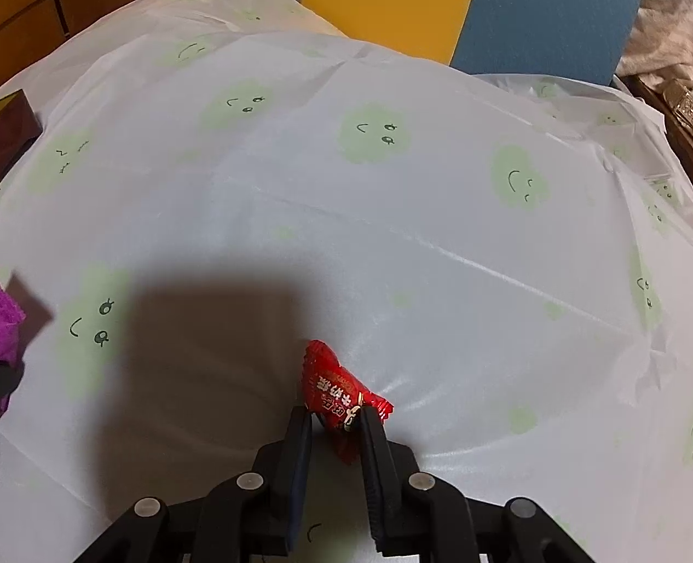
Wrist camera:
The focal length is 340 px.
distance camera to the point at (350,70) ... 23 cm
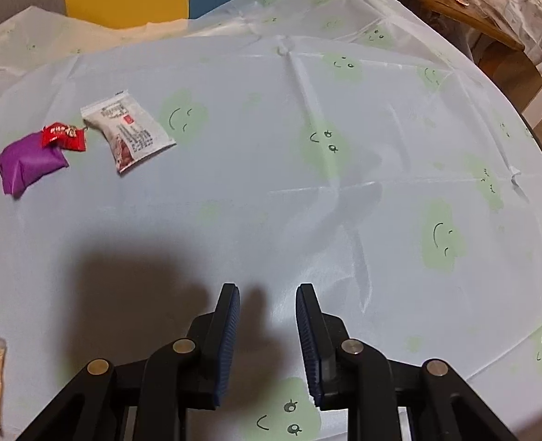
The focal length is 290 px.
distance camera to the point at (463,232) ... 20 cm
